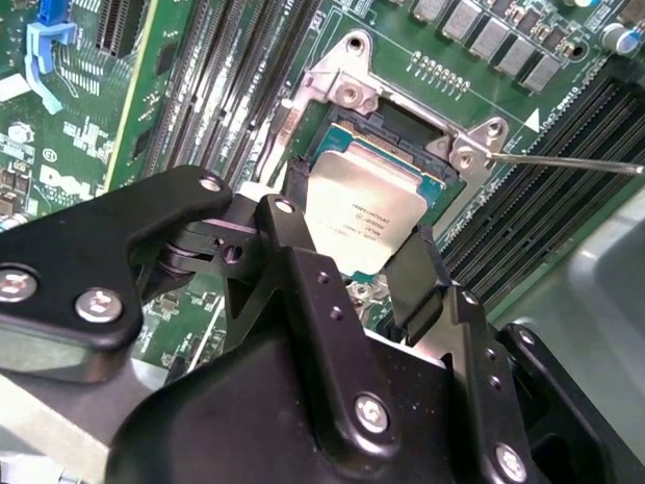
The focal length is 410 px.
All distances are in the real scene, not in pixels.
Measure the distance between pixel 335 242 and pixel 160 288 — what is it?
6.9cm

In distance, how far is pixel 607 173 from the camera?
0.481ft

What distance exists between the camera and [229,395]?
0.06 metres

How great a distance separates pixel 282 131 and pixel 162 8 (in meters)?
0.05

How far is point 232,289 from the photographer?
10.9 cm

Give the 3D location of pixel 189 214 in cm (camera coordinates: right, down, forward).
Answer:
(-3.0, -0.6, 9.4)

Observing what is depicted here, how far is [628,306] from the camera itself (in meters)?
0.14

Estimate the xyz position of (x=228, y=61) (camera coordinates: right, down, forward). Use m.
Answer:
(-0.030, -0.058, 0.130)

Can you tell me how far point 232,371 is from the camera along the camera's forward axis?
2.56 inches

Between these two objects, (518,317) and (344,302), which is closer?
(344,302)

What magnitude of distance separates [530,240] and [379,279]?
63mm

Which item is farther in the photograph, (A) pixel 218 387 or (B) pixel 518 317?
(B) pixel 518 317

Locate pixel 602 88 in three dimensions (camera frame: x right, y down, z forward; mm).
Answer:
(89, -49, 128)

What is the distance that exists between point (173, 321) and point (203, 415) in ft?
0.52

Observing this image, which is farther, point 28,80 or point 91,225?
point 28,80

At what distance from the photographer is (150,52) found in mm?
104

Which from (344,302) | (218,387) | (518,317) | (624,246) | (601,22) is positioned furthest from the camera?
(518,317)

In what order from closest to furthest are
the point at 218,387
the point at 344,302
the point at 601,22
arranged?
the point at 218,387 < the point at 344,302 < the point at 601,22

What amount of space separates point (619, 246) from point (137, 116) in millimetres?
176

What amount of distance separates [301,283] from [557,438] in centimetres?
7.0

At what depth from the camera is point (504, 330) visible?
117 millimetres

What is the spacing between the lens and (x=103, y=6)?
116mm

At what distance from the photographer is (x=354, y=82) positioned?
0.423 feet
